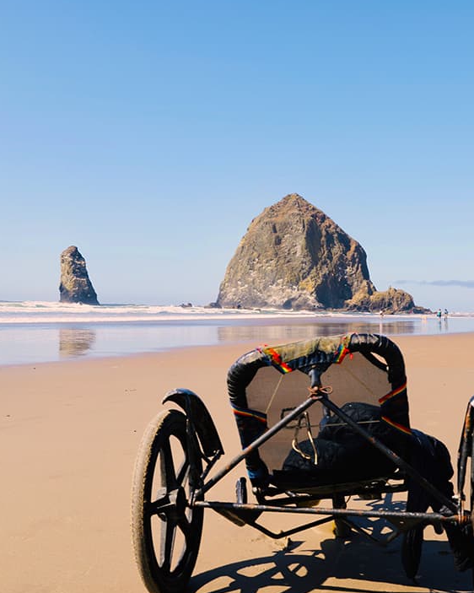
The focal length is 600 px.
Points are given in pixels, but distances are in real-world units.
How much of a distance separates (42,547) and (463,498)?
2.70 metres

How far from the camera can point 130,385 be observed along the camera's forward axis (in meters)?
11.1

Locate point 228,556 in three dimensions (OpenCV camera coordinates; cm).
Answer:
(-5, 171, 393)

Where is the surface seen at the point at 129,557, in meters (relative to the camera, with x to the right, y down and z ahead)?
(-0.69, 1.68, 3.89)

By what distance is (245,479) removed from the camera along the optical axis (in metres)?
3.61

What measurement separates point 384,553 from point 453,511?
1178 millimetres

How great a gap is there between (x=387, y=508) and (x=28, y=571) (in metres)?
2.76

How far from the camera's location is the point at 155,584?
3093 mm

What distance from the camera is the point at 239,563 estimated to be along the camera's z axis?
3831mm

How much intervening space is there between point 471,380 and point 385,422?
348 inches

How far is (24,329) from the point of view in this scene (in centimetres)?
3086

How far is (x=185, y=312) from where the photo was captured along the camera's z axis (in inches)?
3036

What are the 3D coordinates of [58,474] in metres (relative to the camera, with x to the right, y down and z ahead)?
(-1.63, 1.64, 5.56)

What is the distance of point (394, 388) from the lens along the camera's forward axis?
3225 millimetres

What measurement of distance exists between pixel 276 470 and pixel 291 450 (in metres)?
0.16

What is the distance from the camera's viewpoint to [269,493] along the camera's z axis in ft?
11.3

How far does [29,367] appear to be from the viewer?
45.2 ft

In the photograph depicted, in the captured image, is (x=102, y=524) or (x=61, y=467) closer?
(x=102, y=524)

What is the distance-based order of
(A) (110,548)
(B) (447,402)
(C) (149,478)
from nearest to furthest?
(C) (149,478)
(A) (110,548)
(B) (447,402)

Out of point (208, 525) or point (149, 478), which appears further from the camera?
point (208, 525)

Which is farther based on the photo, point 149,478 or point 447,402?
point 447,402

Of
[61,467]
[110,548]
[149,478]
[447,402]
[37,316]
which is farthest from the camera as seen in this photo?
[37,316]

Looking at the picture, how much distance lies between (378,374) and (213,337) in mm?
23092
